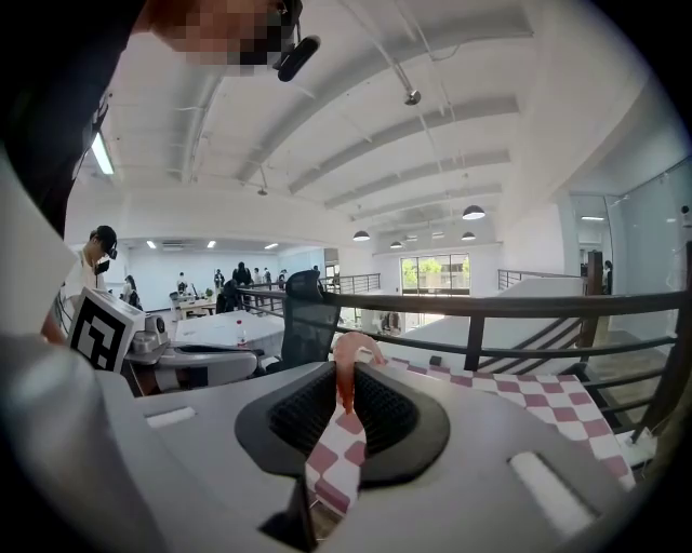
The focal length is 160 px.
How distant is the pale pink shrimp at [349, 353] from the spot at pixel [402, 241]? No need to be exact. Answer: About 6.1 m
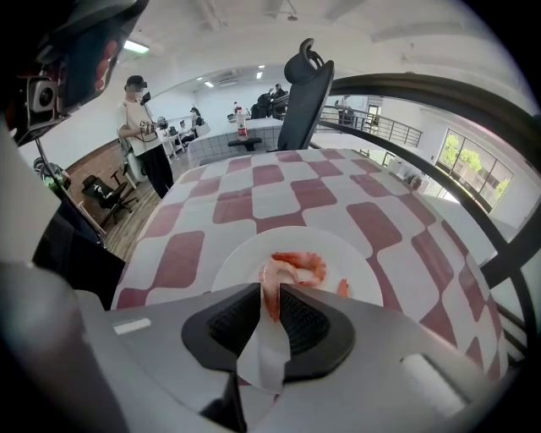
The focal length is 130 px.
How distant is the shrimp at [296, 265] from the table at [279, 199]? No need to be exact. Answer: About 0.1 m
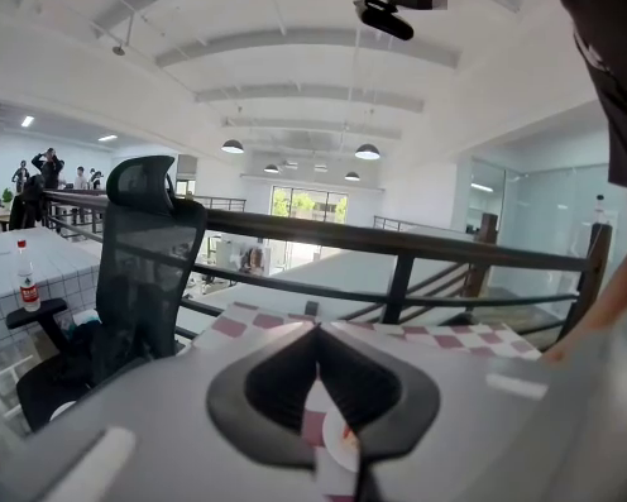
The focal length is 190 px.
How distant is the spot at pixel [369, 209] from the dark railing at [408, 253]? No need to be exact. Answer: About 5.0 m
